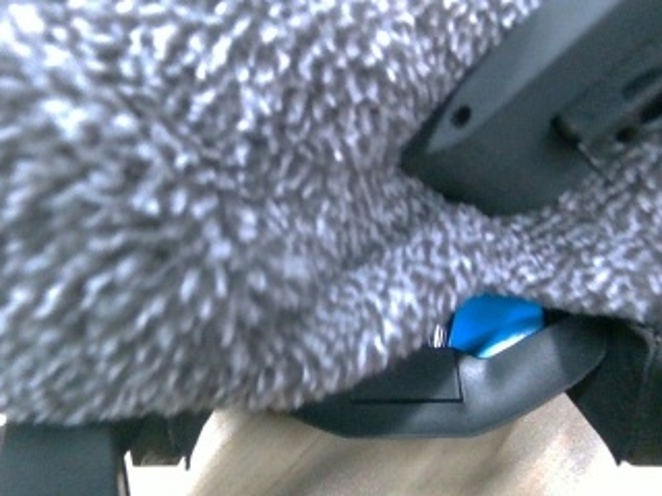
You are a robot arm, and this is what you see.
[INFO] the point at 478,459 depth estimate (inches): 3.7
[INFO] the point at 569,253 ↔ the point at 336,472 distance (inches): 2.5
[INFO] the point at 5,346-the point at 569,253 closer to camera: point at 5,346
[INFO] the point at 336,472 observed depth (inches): 3.6
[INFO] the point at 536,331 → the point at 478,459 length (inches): 1.4
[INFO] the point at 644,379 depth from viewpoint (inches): 2.6
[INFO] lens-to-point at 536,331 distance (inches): 2.9
